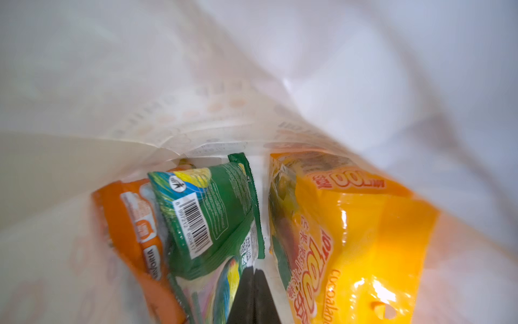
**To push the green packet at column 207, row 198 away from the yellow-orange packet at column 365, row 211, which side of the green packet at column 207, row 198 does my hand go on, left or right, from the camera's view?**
right

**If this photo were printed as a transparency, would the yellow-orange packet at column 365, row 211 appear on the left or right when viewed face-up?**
right

